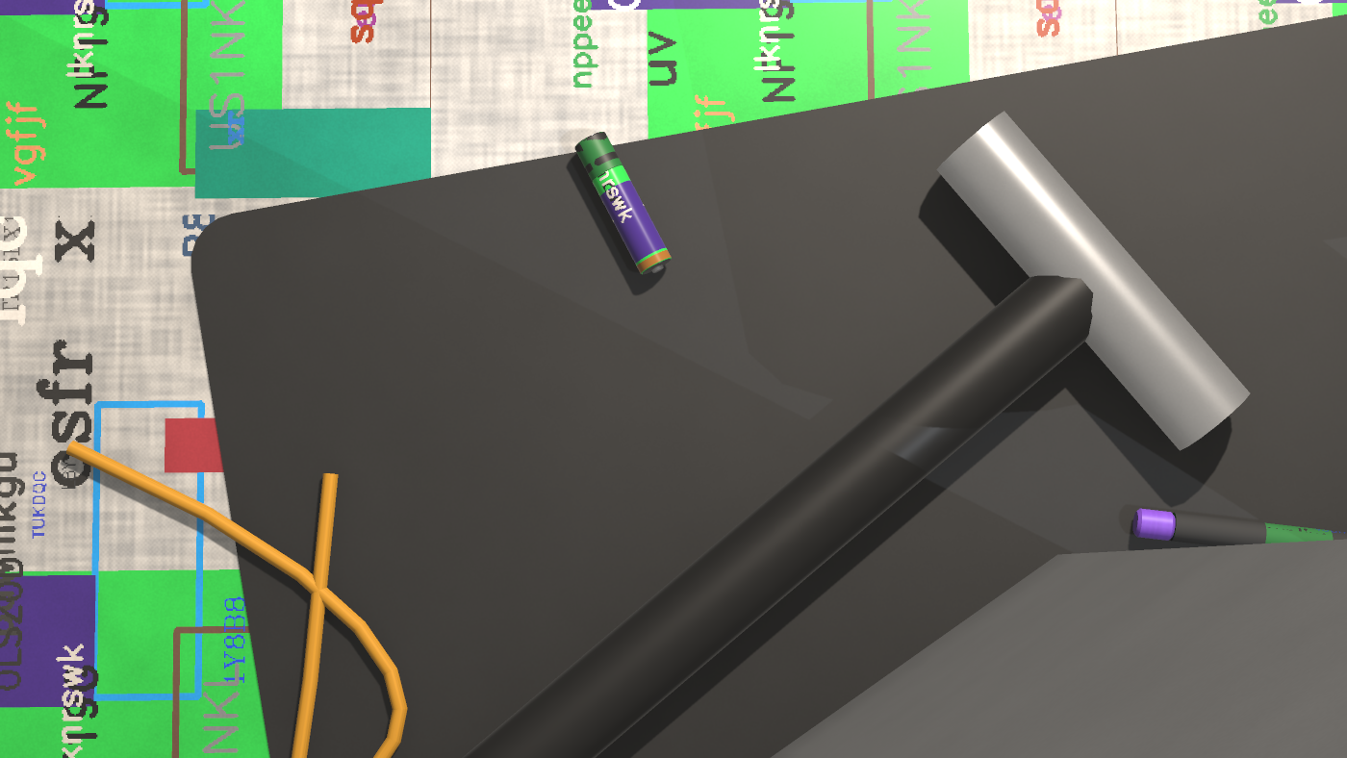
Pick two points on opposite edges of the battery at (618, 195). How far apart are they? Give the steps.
Actual size ~ 4.6 cm
Endpoints: (587, 136), (658, 271)
Apparent size = sqrt((658 - 587)**2 + (271 - 136)**2) = 153 px
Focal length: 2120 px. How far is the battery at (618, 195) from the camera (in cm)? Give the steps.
Depth = focal length * actual size / apparent size = 2120 * 4.6 / 153 = 63.7 cm
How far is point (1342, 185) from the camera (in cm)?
64.6
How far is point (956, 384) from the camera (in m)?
0.61
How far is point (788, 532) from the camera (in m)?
0.61
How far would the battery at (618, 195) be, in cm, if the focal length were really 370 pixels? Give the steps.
Depth = focal length * actual size / apparent size = 370 * 4.6 / 153 = 11.1 cm
